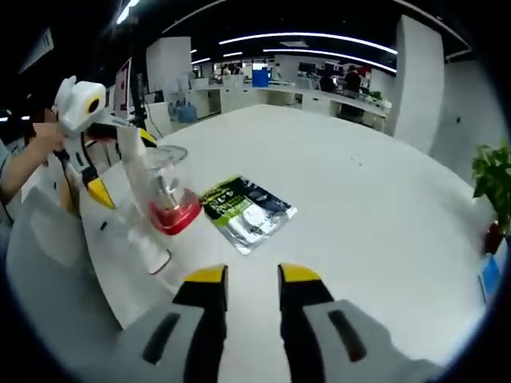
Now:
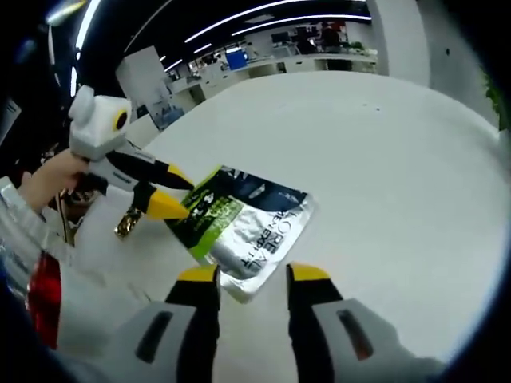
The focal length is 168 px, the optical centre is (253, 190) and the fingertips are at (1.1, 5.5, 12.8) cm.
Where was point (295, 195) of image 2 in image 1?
[284, 205]
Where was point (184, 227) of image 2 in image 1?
[209, 206]
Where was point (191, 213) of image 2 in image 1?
[214, 200]
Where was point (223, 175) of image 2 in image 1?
[240, 181]
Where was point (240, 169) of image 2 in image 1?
[252, 181]
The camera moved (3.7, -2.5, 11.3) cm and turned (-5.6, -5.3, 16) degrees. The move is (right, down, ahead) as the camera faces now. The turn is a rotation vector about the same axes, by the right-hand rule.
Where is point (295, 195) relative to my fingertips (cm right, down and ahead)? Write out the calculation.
Match in image 1: (284, 205)
Lens distortion: too large to triangulate
Depth by eye ≈ 16.6 cm
Right of the camera = (x − centre x) × depth / focal length = (295 − 253) × 16.6 / 168 = 4.2 cm
Down from the camera = (y − centre y) × depth / focal length = (195 − 190) × 16.6 / 168 = 0.5 cm
From the fingertips = (right, down, depth) − fingertips = (4.2, 0.5, 16.6) − (1.1, 5.5, 12.8) = (3.1, -5.0, 3.8) cm
Between the fingers? no
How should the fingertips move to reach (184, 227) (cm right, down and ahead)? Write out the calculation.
Match in image 1: (209, 206)
Lens distortion: too large to triangulate
Depth by eye ≈ 18.2 cm
Right of the camera ≈ -8.1 cm
Down from the camera ≈ 4.4 cm
From the fingertips = (right, down, depth) − fingertips = (-8.1, 4.4, 18.2) − (1.1, 5.5, 12.8) = (-9.2, -1.1, 5.4) cm
Between the fingers? no
